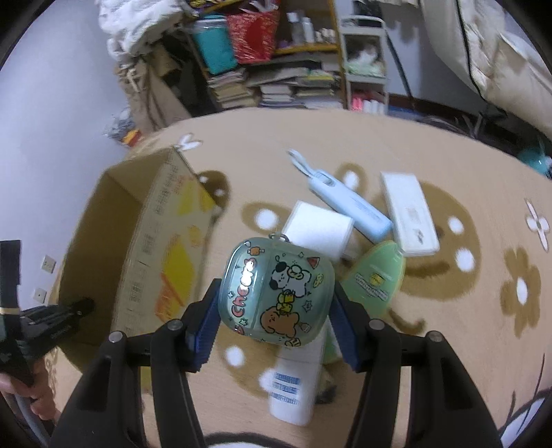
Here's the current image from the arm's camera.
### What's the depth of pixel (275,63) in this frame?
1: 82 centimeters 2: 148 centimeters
1

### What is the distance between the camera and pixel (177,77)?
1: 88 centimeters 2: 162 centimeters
1

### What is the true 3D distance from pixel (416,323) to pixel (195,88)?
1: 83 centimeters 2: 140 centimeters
2

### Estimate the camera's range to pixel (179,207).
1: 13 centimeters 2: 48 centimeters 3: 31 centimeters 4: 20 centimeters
4

